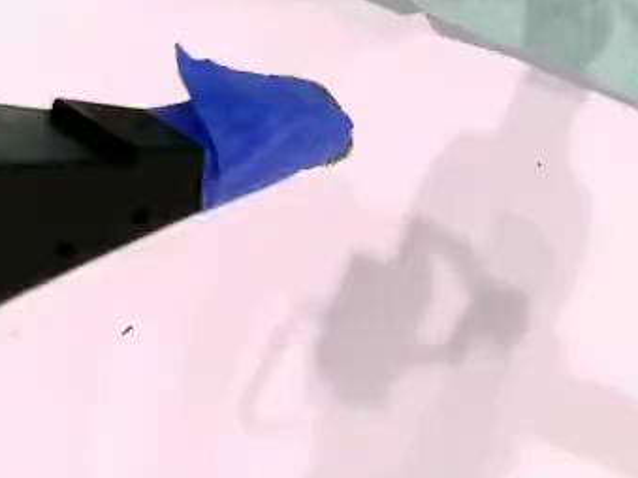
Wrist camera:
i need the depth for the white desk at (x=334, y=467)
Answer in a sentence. I'd estimate 20.3cm.
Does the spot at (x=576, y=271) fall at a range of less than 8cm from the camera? No
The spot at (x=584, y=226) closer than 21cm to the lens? Yes
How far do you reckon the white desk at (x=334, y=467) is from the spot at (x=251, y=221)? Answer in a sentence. They're about 7.0cm apart.
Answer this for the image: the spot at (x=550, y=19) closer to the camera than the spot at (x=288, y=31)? Yes
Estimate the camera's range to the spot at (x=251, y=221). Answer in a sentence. That's 21.0cm.
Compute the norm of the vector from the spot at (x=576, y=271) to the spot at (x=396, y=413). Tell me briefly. Roughly 6.0cm in a straight line.
